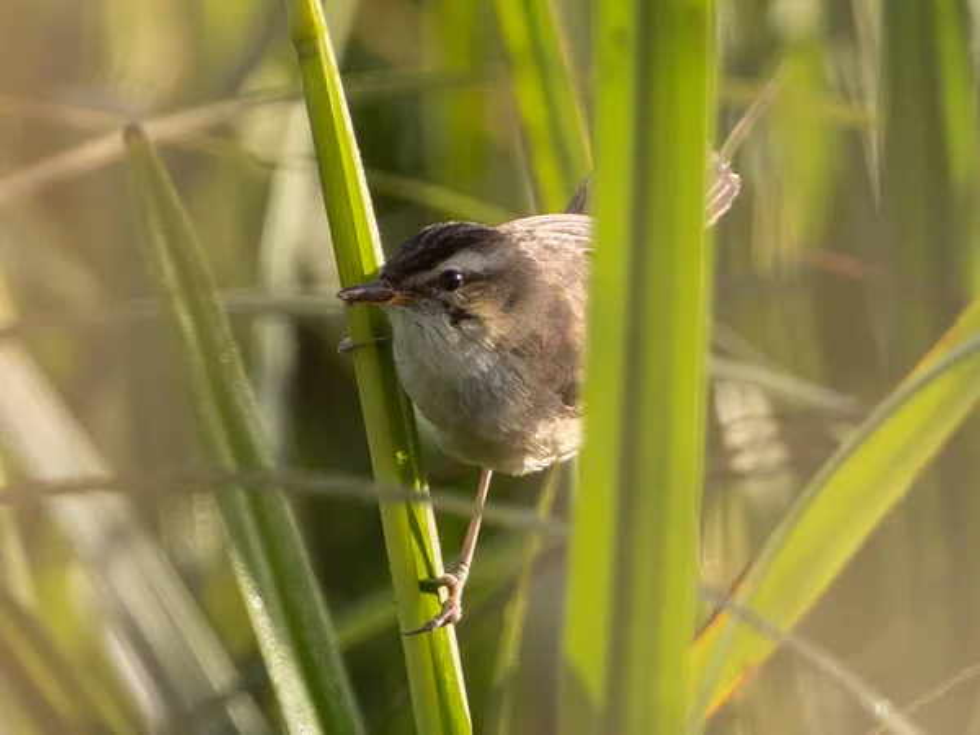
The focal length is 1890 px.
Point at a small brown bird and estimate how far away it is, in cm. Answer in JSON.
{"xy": [497, 342], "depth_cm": 36.4}
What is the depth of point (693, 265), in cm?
25.1
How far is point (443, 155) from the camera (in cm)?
41.8
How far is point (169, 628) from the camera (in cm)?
33.8
